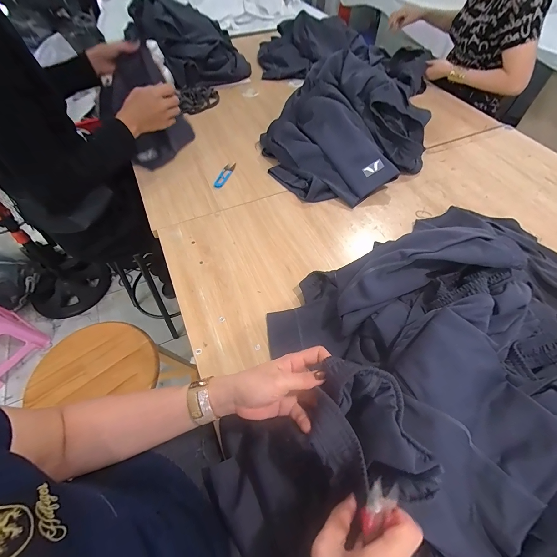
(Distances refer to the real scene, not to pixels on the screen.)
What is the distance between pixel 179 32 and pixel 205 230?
79.7 cm

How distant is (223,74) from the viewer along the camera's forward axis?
110.5cm

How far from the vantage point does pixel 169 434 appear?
1.099 ft

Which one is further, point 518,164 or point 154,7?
point 154,7

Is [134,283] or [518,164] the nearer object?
[518,164]

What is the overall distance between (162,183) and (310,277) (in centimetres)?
51.9

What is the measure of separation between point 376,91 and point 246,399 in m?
0.780

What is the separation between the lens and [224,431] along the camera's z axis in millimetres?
442

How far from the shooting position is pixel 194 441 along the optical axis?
1.445 ft

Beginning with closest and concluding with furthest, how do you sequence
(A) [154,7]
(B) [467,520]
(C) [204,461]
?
(B) [467,520] → (C) [204,461] → (A) [154,7]

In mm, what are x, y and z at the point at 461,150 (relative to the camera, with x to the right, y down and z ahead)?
(565, -396, 889)

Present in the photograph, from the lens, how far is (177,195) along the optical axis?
796 millimetres

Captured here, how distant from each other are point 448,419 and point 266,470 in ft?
0.759

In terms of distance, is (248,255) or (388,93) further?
(388,93)

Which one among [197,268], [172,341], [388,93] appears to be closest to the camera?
[197,268]

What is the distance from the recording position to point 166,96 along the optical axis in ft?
2.305

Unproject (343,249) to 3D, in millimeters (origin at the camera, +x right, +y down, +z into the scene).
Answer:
(154, -70, 683)

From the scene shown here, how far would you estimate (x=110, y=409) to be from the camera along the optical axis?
32.1 cm

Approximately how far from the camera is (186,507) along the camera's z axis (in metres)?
0.353

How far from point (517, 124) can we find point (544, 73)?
0.262 meters

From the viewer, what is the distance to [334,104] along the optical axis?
76.1cm

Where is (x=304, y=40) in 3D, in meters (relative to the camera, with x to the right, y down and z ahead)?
(0.112, -1.038, 1.252)

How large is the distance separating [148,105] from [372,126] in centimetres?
57.2
